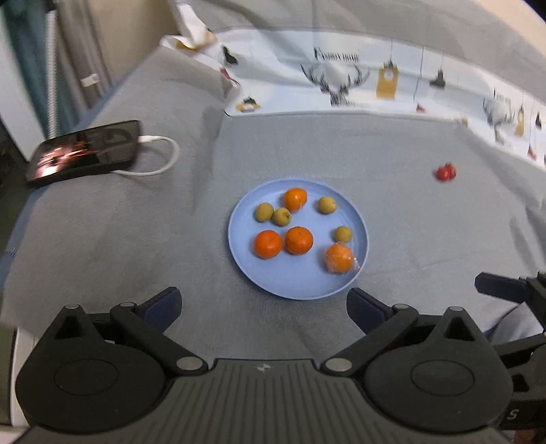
What's the range from the camera to the point at <402, 132>? Roughly is fine.
about 521 millimetres
Could you estimate how far the point at <175, 294> is from the camera? Roughly is fine.
about 131 millimetres
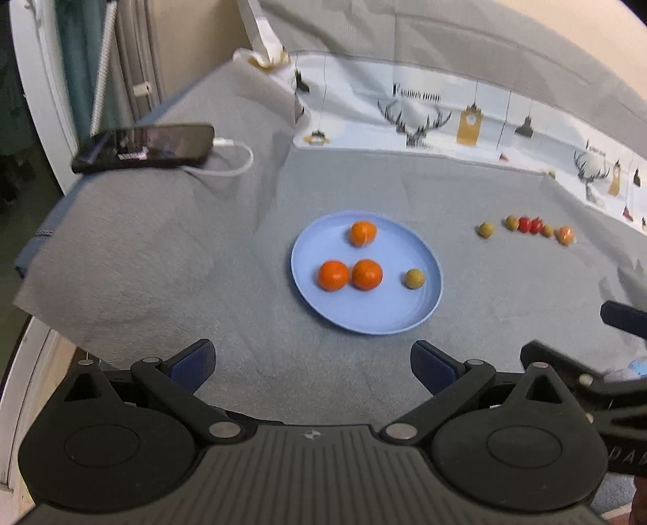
What's the range from the camera to the point at <272, 301>? Roughly is fine.
about 341 millimetres
Could you estimate how far the point at <127, 80> is from the camera? Roughly is fine.
about 580 millimetres
